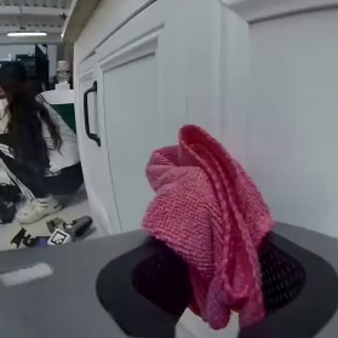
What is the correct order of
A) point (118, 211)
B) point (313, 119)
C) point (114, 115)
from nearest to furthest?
point (313, 119) < point (114, 115) < point (118, 211)

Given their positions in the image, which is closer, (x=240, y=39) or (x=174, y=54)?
(x=240, y=39)

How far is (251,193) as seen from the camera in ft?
0.250

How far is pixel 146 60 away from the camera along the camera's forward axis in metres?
0.166

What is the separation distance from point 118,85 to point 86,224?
72.3 cm

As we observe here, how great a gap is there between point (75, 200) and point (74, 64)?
76.2 cm

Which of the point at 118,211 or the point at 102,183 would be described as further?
the point at 102,183

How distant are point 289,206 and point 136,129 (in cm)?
17.9

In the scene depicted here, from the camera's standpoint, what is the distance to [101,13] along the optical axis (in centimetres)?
27.1

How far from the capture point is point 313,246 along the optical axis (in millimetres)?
59

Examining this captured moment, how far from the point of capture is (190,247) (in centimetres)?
7.6

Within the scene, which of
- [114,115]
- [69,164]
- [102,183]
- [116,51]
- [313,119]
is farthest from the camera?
[69,164]

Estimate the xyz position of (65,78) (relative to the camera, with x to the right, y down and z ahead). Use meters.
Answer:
(-2.133, -1.647, 3.332)

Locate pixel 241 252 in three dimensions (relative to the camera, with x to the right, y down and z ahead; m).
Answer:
(0.027, 0.035, 0.069)

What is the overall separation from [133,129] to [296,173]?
0.615 ft

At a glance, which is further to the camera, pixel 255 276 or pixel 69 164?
pixel 69 164

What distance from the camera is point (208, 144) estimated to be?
90 millimetres

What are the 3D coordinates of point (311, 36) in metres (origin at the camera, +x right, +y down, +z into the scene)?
(0.057, -0.055, 0.047)

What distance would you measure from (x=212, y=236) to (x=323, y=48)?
0.092m

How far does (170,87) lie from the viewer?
139mm

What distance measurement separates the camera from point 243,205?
7.4 cm

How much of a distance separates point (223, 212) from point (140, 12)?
0.203 metres

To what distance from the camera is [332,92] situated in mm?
49
